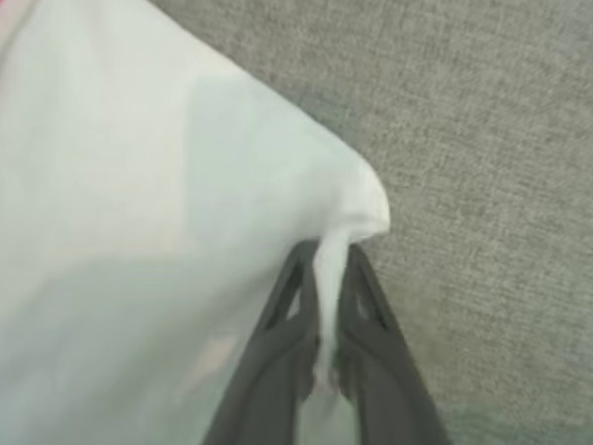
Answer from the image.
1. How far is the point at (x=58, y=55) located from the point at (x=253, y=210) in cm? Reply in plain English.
Straight line: 4.6 cm.
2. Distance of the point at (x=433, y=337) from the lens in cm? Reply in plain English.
Estimated at 9.8 cm.
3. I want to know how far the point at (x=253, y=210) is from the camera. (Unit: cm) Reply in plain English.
Looks like 9.3 cm.
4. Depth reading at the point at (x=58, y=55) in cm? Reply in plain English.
About 9.0 cm.
